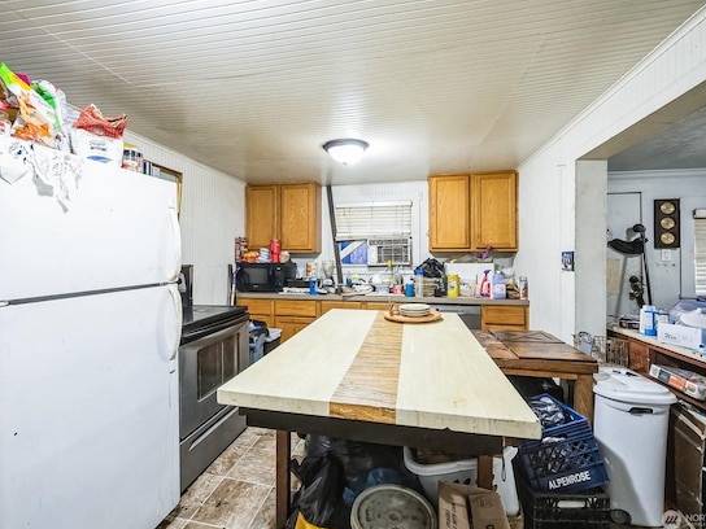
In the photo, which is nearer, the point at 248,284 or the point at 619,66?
the point at 619,66

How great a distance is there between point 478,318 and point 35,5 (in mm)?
3666

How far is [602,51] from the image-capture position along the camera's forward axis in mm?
1573

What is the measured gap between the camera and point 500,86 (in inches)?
74.1

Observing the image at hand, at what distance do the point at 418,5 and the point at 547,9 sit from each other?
0.50 m

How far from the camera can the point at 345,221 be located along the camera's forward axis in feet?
14.2

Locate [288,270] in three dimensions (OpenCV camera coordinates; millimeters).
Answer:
(-823, 76, 4193)

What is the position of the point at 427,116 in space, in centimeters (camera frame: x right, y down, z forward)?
(50, -100, 226)

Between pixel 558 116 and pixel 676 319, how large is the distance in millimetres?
1486

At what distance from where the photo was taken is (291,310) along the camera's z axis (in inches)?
152

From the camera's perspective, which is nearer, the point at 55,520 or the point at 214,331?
the point at 55,520

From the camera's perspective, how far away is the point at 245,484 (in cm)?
189

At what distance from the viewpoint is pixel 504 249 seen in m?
3.69

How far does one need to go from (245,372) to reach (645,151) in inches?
137

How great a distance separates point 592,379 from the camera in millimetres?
1748

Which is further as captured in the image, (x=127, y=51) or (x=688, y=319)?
(x=688, y=319)

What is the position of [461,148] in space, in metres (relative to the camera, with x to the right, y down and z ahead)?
(0.94, -1.01, 2.94)

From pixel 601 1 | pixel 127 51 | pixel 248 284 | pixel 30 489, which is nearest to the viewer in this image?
pixel 30 489

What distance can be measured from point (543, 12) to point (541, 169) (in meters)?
1.87

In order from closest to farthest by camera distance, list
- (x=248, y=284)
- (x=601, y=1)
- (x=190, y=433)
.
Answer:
(x=601, y=1), (x=190, y=433), (x=248, y=284)

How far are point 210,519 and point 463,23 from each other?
2.54 m

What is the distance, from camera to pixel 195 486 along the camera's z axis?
6.10 ft

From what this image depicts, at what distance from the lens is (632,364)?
2308mm
